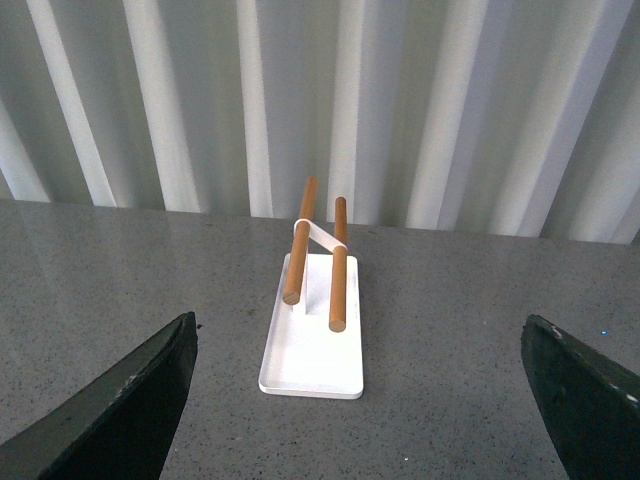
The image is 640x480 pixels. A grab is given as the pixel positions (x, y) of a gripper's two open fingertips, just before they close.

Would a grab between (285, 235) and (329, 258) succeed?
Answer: Yes

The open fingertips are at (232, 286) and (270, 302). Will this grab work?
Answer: No

